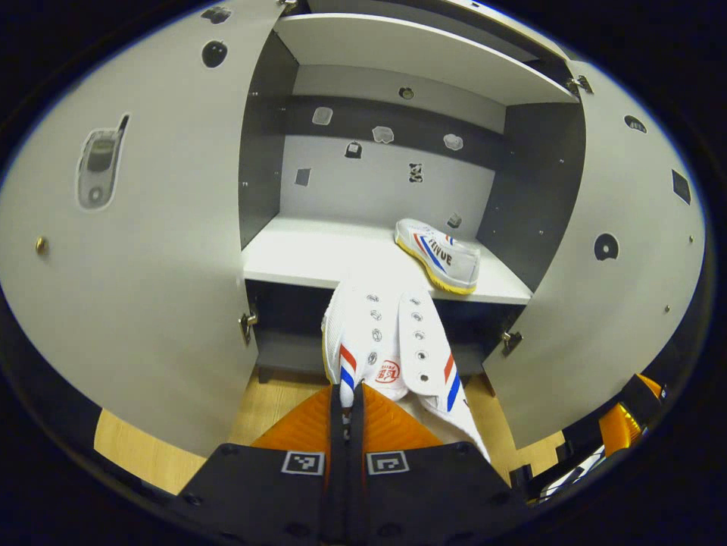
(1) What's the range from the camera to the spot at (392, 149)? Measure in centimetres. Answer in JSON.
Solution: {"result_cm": 42.8}
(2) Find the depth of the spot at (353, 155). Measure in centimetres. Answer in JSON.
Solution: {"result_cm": 42.9}
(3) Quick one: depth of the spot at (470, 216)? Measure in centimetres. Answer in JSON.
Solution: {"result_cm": 52.4}
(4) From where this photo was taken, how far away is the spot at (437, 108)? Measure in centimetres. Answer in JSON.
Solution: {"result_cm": 37.4}
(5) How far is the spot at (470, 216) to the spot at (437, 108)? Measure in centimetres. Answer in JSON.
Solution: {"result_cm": 29.4}
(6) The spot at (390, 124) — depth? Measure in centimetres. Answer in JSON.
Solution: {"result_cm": 39.6}
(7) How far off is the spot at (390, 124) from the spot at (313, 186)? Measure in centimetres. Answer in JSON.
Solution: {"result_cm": 21.6}
